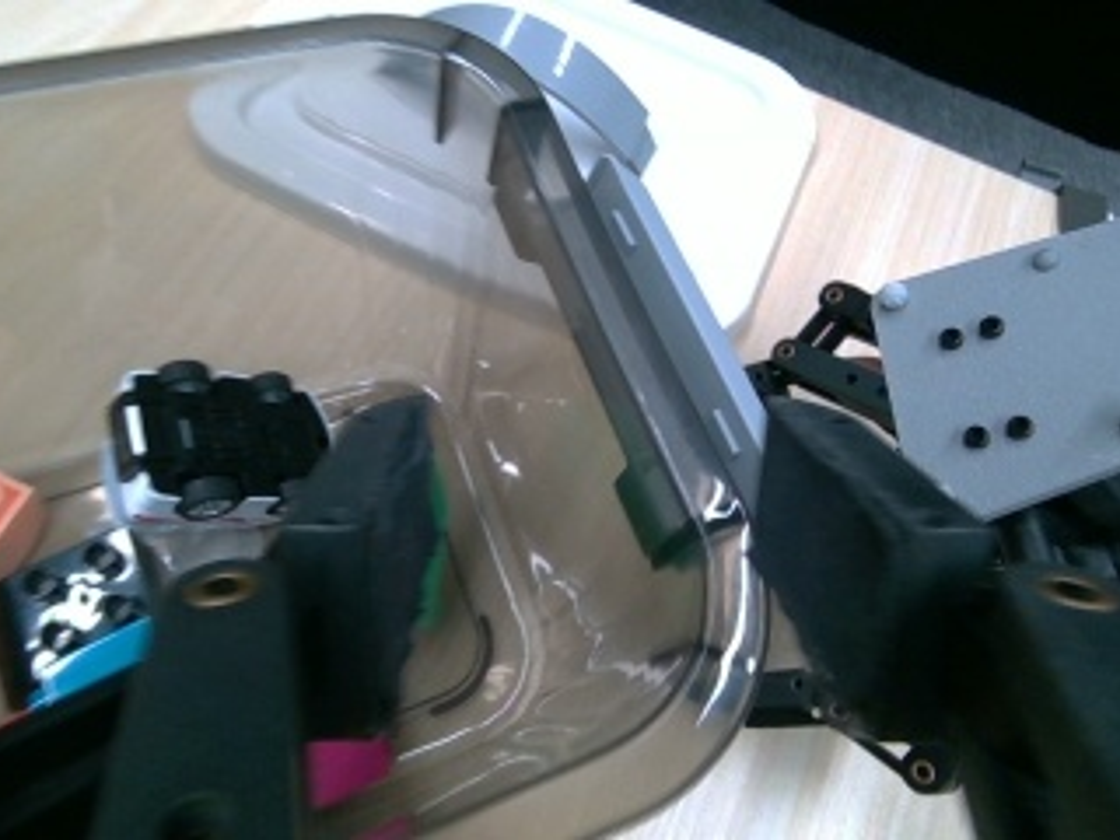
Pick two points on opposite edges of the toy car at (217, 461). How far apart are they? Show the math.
Actual span ≈ 4.2 cm
Opposite edges: (217, 376), (217, 523)
Span in the image = 523 − 376 = 147 px
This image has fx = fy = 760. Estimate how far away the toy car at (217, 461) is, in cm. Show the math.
Distance from the camera = focal length × actual span ÷ span in the image = 760 × 4.2 ÷ 147 = 21.7 cm
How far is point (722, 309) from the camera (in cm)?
29.2
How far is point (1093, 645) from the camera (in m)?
0.061
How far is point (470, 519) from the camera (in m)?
0.254
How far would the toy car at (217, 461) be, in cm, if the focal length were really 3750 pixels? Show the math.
Distance from the camera = focal length × actual span ÷ span in the image = 3750 × 4.2 ÷ 147 = 107.1 cm
